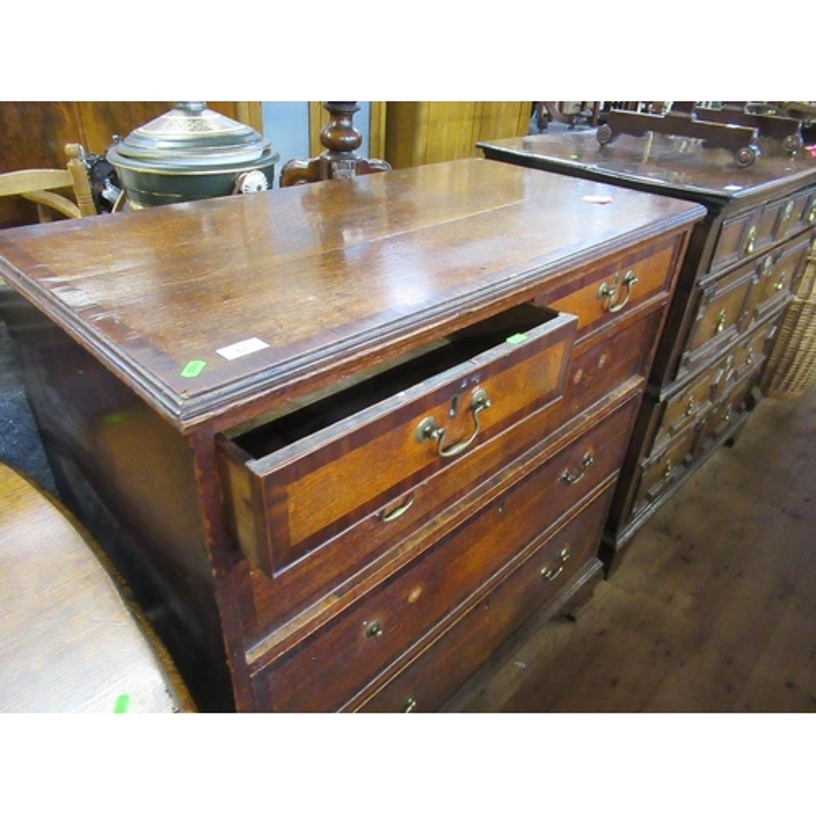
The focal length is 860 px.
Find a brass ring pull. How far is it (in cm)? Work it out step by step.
Position in the image: (439, 431)
Edge pixels: (418, 441), (490, 402)
Span in the image = sqrt((490 - 418)**2 + (441 - 402)**2) = 82 px
Actual span ~ 8.5 cm
Depth = focal length * actual span / span in the image = 860 * 8.5 / 82 = 89.1 cm
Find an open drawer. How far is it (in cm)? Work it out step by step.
Position in the image: (385, 431)
Edge pixels: (232, 519), (575, 327)
Span in the image = sqrt((575 - 232)**2 + (519 - 327)**2) = 393 px
Actual span ~ 40.2 cm
Depth = focal length * actual span / span in the image = 860 * 40.2 / 393 = 88.0 cm
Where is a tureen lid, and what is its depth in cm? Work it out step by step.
Position in the image: (193, 139)
Edge pixels: (111, 149), (268, 141)
Span in the image = sqrt((268 - 111)**2 + (149 - 141)**2) = 157 px
Actual span ~ 28.4 cm
Depth = focal length * actual span / span in the image = 860 * 28.4 / 157 = 155.6 cm
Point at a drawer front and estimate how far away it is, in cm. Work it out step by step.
Position in the image: (452, 483)
Edge pixels: (247, 634), (661, 317)
Span in the image = sqrt((661 - 247)**2 + (634 - 317)**2) = 521 px
Actual span ~ 63.5 cm
Depth = focal length * actual span / span in the image = 860 * 63.5 / 521 = 104.8 cm
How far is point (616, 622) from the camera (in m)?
1.709
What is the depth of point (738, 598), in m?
1.790
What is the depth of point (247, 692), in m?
0.929
